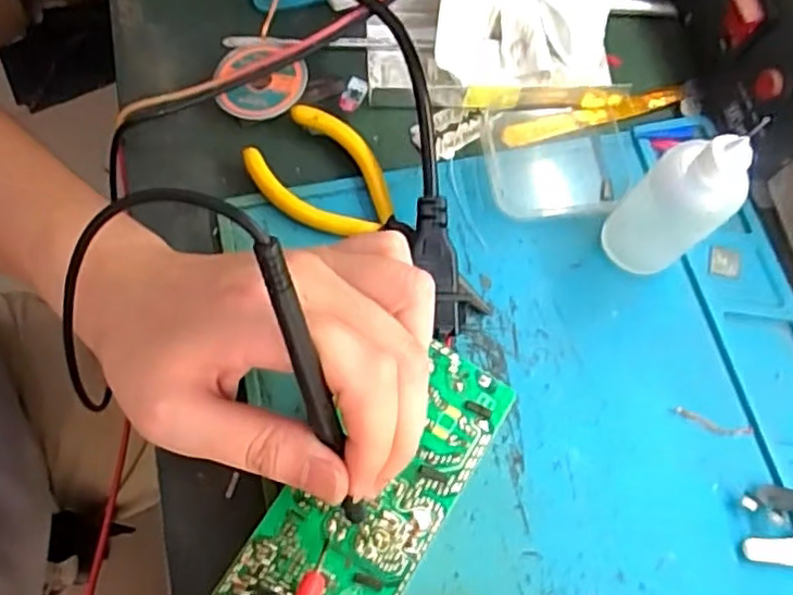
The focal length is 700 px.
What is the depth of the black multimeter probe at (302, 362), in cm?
21.2
